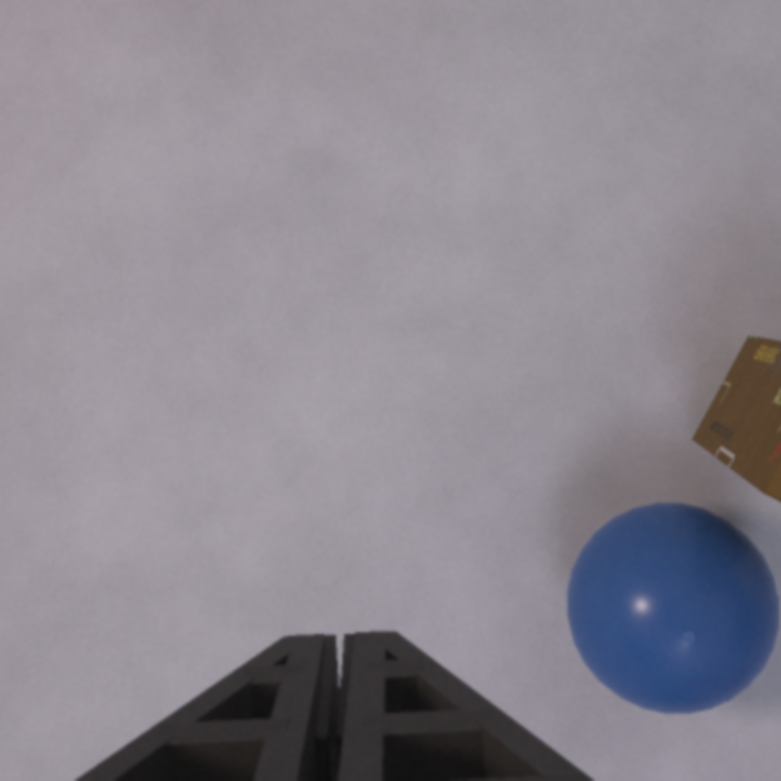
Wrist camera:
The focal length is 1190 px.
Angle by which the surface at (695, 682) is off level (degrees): 28
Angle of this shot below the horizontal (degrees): 83
